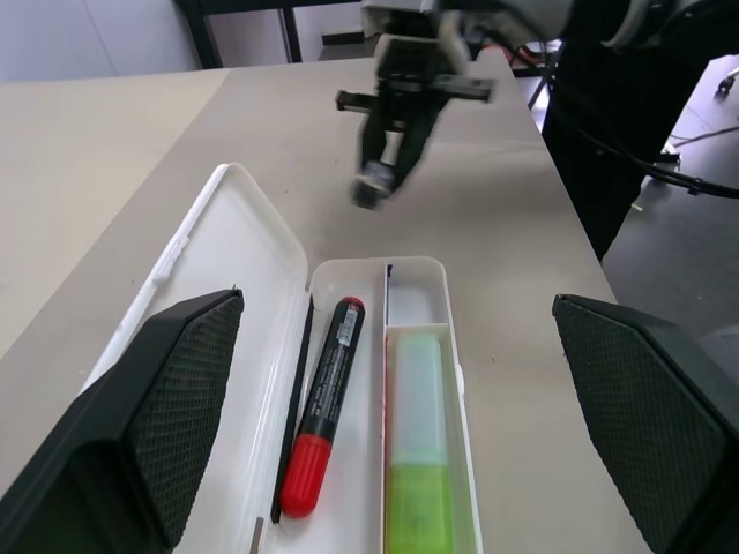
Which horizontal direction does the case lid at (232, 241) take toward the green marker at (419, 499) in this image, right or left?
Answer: right
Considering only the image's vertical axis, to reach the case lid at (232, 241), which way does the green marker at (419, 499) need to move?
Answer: up
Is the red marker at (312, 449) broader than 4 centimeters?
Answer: no
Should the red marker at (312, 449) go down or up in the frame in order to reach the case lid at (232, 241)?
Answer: up
